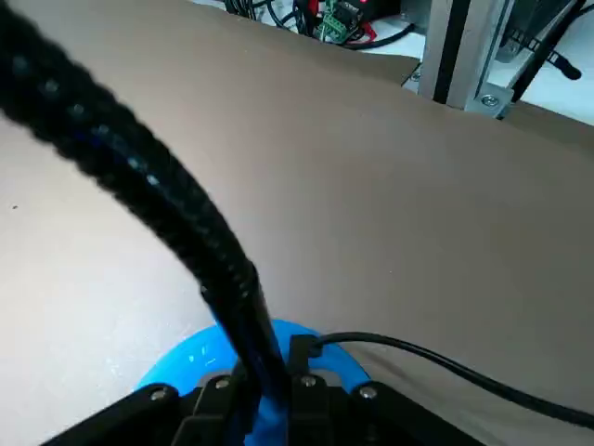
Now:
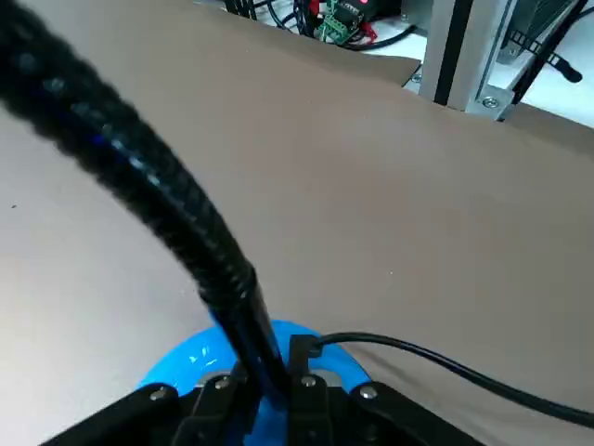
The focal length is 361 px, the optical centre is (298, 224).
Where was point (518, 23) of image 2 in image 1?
[517, 21]
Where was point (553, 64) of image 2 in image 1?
[552, 62]
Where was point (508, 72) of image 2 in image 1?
[507, 70]
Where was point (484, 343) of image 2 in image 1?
[483, 342]
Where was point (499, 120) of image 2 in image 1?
[499, 118]
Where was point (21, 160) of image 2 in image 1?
[22, 161]
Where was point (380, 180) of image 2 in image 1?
[380, 180]
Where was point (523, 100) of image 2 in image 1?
[523, 98]
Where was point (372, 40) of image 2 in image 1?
[372, 39]
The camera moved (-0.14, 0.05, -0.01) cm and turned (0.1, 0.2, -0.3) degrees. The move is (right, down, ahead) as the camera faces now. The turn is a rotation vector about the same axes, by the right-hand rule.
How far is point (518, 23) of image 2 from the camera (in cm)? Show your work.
In image 1: (517, 21)
Lens distortion: small
Without the rotation = (517, 21) rotated by (-0.1, -0.2, 0.3) degrees = (516, 23)
Shift in x = 516 - 518 = -2 px, too small to triangulate
Depth by eye: about 28.1 cm
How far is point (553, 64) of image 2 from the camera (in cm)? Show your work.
In image 1: (552, 62)
Lens distortion: small
Without the rotation = (552, 62) rotated by (-0.1, -0.2, 0.3) degrees = (551, 64)
Shift in x = 551 - 553 = -2 px, too small to triangulate
Depth by eye: about 23.2 cm
